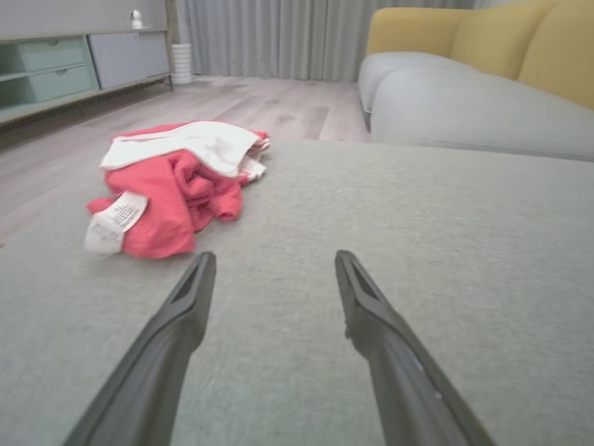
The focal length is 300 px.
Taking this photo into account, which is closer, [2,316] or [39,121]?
[2,316]

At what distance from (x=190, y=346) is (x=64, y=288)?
0.18 meters

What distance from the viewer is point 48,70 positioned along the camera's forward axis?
5.026ft

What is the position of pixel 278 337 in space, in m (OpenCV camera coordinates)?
(-0.010, 0.065, 0.169)

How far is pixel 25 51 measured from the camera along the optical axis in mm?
1396

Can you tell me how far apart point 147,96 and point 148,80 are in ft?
0.62

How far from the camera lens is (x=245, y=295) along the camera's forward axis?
19.1cm

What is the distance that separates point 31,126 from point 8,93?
0.33 metres

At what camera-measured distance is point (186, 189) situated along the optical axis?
22.7 centimetres

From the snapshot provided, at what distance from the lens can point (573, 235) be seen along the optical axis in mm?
246

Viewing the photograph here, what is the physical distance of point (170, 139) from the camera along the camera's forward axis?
30.5 centimetres

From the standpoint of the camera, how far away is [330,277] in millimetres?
204

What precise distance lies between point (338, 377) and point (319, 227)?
0.12m

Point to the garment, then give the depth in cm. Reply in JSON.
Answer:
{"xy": [174, 186], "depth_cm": 21.7}

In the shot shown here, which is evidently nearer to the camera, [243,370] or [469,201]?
[243,370]

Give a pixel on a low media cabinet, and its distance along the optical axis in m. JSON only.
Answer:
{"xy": [1, 74], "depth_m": 1.353}

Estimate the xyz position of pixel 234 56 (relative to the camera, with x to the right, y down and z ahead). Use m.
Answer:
(-0.725, -1.937, 3.543)

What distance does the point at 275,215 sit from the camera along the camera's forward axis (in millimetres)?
261
